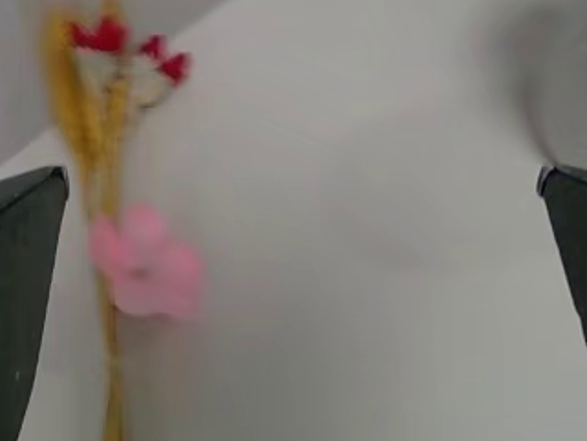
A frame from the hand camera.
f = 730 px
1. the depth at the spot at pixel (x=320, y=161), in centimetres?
27.2 cm
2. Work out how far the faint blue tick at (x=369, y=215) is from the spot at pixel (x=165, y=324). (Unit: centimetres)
not in view
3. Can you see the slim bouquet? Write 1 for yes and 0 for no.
1
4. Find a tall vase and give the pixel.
not in this picture
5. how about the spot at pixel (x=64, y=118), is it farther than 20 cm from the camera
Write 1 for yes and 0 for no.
1
